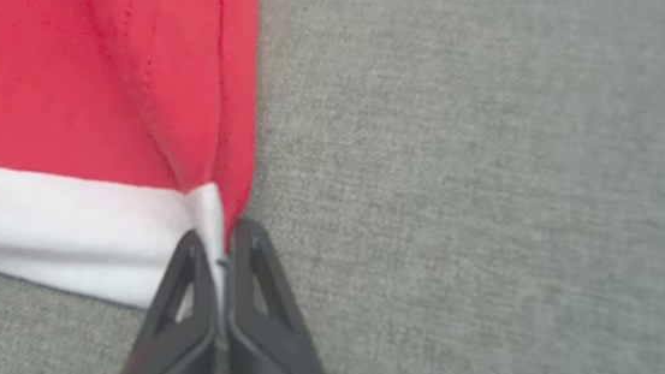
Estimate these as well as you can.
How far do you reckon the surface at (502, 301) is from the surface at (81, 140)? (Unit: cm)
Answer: 8.3 centimetres
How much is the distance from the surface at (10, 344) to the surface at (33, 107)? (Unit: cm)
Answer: 5.0 centimetres
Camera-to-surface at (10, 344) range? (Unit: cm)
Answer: 9.8 centimetres
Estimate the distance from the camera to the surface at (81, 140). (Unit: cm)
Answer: 11.4 centimetres
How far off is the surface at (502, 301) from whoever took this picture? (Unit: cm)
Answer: 10.2 centimetres
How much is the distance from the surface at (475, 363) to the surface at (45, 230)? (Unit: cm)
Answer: 7.8 centimetres
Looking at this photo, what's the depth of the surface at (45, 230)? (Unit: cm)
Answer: 10.4 centimetres
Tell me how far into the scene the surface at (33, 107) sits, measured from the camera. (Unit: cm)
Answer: 11.8 centimetres
